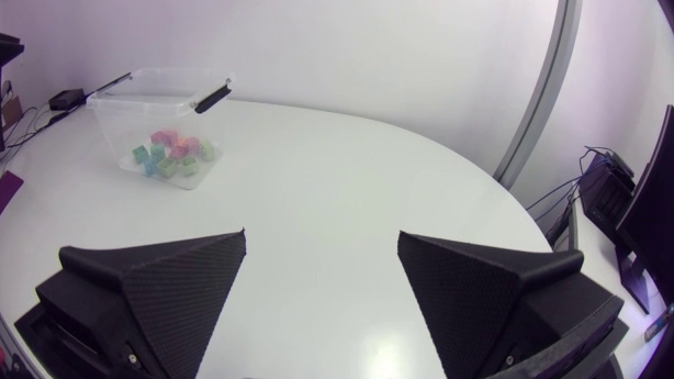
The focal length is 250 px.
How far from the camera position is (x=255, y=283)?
0.304m

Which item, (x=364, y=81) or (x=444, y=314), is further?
(x=364, y=81)

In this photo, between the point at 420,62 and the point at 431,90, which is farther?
the point at 431,90

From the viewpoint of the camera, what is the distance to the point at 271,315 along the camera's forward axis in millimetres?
276

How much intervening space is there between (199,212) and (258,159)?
0.592ft

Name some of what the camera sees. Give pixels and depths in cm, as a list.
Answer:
- bricks [171, 154]: 34.4 cm
- container [122, 114]: 28.8 cm

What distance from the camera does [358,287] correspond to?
0.330 metres

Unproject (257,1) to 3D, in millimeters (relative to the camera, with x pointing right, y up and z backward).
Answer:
(-217, 521, -525)

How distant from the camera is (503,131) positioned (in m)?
0.768

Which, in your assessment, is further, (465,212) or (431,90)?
(431,90)

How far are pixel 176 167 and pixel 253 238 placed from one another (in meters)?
0.187

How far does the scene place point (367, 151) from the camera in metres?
0.602

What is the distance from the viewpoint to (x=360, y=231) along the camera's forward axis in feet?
1.339

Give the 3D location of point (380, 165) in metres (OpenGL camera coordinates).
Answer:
(0.100, 0.055, -0.566)

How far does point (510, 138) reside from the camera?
784 millimetres

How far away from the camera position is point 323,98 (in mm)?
733

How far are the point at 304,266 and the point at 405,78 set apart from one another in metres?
0.610

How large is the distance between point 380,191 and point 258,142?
0.977ft
